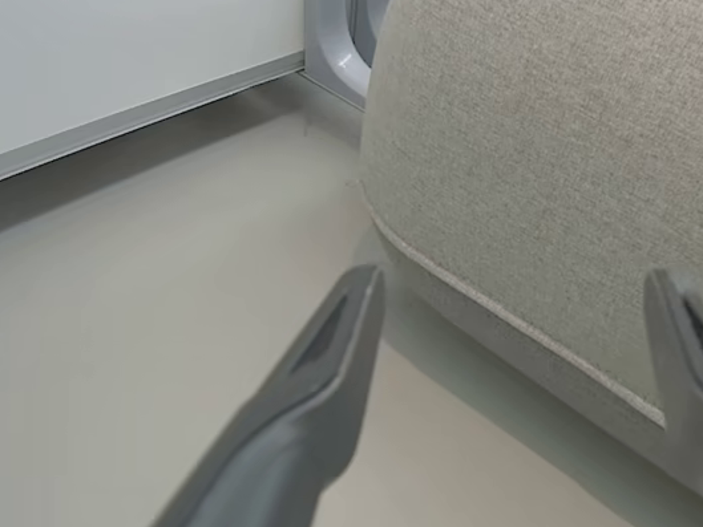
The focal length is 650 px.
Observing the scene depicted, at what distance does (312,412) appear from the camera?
7.9cm

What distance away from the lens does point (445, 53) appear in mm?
331

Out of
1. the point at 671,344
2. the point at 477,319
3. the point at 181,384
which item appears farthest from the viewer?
the point at 181,384

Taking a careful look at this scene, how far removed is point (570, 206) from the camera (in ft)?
1.012

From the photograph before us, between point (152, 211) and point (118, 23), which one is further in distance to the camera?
point (152, 211)

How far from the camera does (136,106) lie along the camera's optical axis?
57.7 cm

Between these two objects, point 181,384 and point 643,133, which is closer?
point 643,133

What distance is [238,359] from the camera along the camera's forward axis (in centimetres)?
49.3

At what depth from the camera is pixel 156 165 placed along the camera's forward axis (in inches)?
25.22

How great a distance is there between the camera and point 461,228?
372mm

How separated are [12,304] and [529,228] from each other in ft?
1.258

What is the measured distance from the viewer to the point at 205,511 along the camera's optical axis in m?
0.069

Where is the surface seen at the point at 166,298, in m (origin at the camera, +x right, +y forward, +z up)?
(-0.136, 0.529, -0.026)

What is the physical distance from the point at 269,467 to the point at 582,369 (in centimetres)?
32.4

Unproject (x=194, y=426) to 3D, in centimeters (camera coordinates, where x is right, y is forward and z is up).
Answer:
(-9.9, 45.3, -10.7)

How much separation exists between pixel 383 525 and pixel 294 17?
0.470 meters

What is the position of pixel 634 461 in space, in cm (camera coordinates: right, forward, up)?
(20.4, 44.0, -14.5)

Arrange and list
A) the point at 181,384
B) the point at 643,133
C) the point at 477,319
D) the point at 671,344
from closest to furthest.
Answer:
1. the point at 671,344
2. the point at 643,133
3. the point at 477,319
4. the point at 181,384

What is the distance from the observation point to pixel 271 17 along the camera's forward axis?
0.625 metres

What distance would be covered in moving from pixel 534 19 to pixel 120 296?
0.375 m

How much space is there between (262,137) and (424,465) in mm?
387

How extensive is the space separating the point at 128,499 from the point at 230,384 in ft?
0.315

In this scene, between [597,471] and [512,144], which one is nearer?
[512,144]
